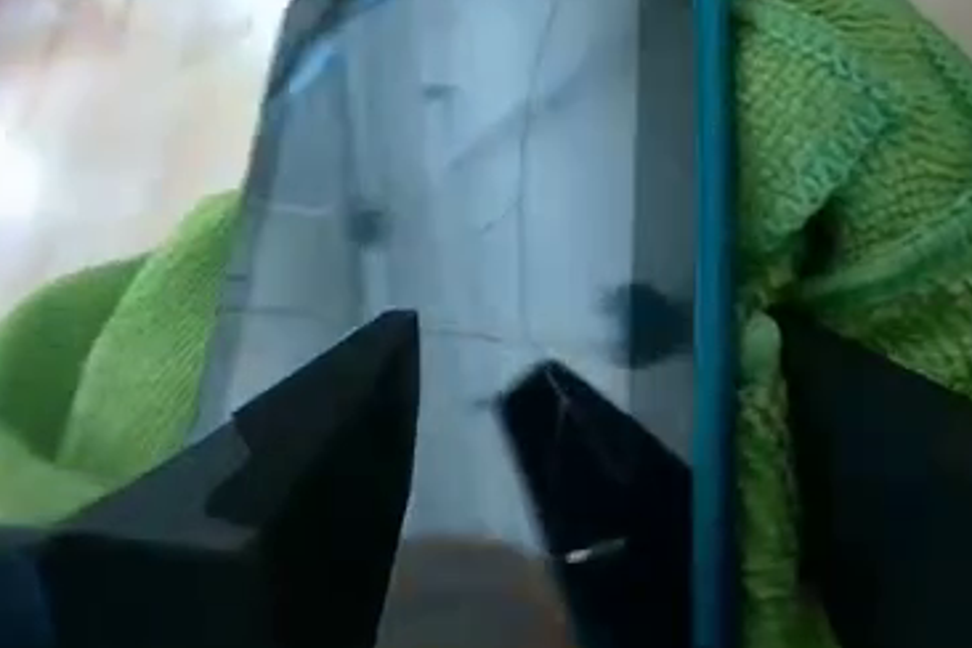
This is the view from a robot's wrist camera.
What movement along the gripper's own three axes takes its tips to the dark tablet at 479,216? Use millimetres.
15 mm to the left, 10 mm up, 20 mm forward.
